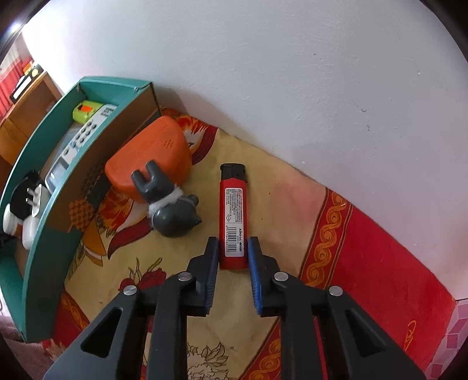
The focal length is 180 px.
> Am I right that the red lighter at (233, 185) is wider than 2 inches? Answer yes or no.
no
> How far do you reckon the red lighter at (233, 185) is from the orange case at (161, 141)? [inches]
2.4 inches
